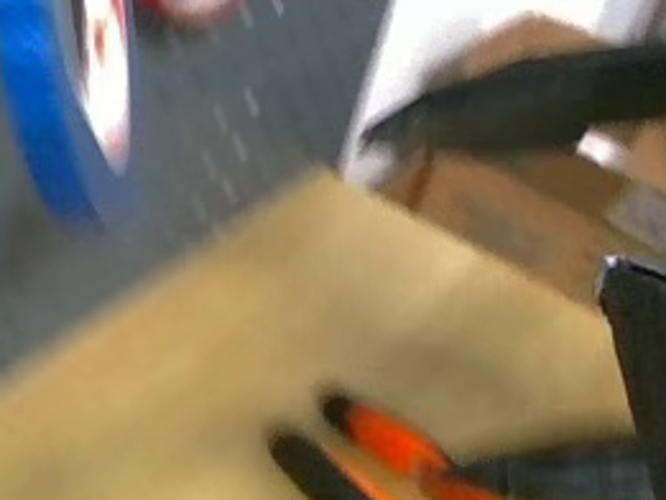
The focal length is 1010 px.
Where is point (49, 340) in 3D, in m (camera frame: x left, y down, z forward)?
(0.112, 0.036, 0.390)

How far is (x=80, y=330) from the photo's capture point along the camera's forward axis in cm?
40.0

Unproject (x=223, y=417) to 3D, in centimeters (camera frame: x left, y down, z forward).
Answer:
(4.3, 6.4, 38.8)

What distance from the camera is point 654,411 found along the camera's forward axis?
4.08 inches

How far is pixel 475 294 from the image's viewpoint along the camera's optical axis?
49.9 cm

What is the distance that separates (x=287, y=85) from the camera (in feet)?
1.570

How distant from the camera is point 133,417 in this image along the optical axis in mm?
374

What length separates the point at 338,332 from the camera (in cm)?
44.7

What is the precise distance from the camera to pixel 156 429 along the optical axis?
1.225ft

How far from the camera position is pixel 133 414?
1.232 feet

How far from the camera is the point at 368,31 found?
20.81 inches

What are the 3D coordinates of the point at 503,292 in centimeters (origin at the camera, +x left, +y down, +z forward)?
(-8.1, 2.0, 50.7)
